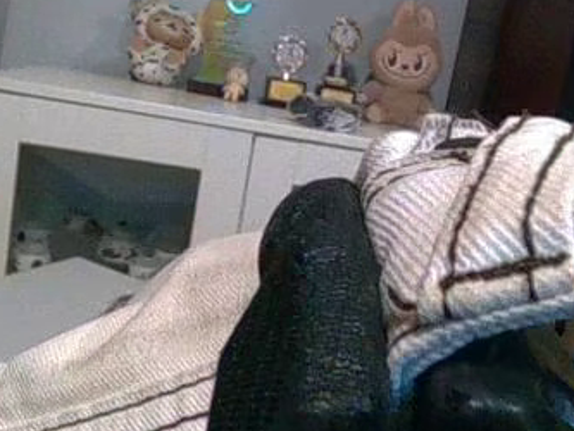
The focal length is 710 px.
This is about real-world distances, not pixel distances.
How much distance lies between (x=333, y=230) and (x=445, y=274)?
0.55 inches

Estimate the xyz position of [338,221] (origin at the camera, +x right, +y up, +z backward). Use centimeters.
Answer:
(0.5, -0.1, -7.4)

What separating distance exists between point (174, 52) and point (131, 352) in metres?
1.13

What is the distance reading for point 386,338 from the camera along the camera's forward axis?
0.06 meters

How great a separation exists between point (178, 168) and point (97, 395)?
2.822 feet

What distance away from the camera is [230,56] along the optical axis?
1.20 metres

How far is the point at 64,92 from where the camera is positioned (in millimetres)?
927

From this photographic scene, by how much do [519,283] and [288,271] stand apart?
21 millimetres

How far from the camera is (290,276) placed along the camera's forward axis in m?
0.07

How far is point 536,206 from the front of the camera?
6.4 cm

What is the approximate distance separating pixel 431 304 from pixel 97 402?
73mm

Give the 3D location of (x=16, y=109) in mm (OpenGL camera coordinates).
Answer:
(-352, 138, -914)

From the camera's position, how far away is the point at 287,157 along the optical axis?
38.25 inches

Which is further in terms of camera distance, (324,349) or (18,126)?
(18,126)

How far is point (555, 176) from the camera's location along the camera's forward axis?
6.7 centimetres

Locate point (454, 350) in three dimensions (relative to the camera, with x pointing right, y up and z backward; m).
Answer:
(0.015, -0.012, -0.063)

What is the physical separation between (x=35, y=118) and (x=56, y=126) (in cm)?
2.8

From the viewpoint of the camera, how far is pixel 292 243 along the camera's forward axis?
2.82 inches

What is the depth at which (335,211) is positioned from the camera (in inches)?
3.01

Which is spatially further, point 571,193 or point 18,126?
point 18,126

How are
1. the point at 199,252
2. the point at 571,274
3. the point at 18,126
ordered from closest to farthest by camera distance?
the point at 571,274, the point at 199,252, the point at 18,126

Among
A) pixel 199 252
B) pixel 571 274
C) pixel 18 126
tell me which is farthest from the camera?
pixel 18 126
